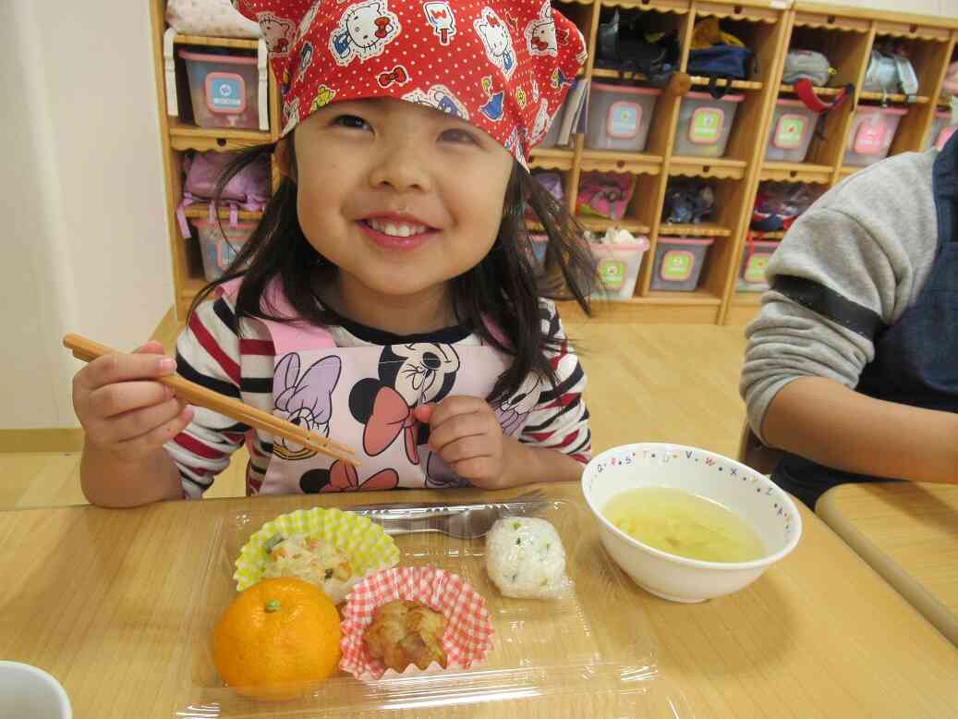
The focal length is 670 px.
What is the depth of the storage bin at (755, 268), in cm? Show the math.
Opposite edges: (763, 239), (747, 292)
True size ≈ 27.8 cm
Size in pixels = √((763 - 747)² + (292 - 239)²) = 55 px
Distance from the camera = focal length · true size / size in pixels = 670 · 27.8 / 55 = 338.7 cm
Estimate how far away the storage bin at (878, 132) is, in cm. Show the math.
Opposite edges: (877, 105), (861, 167)
True size ≈ 30.2 cm
Size in pixels = √((877 - 861)² + (167 - 105)²) = 64 px
Distance from the camera = focal length · true size / size in pixels = 670 · 30.2 / 64 = 316.2 cm
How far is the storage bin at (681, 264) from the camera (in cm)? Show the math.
Opposite edges: (650, 289), (713, 240)
True size ≈ 39.4 cm
Size in pixels = √((713 - 650)² + (289 - 240)²) = 80 px
Distance from the camera = focal length · true size / size in pixels = 670 · 39.4 / 80 = 330.0 cm
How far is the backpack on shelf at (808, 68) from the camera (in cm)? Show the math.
Opposite edges: (783, 69), (833, 69)
True size ≈ 22.1 cm
Size in pixels = 833 - 783 = 50 px
Distance from the camera = focal length · true size / size in pixels = 670 · 22.1 / 50 = 296.1 cm
